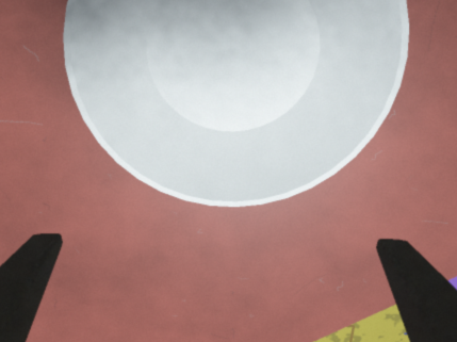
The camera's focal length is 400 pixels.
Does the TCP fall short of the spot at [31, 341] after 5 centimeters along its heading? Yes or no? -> yes
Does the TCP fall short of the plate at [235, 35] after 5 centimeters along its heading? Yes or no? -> yes
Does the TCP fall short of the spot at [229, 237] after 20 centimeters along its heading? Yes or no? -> no
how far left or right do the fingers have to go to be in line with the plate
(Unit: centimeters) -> 0.8 to the right
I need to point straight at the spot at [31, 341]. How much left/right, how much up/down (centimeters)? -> 12.5 to the left, then 18.6 down
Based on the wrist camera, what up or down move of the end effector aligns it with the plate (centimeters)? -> 2.1 up
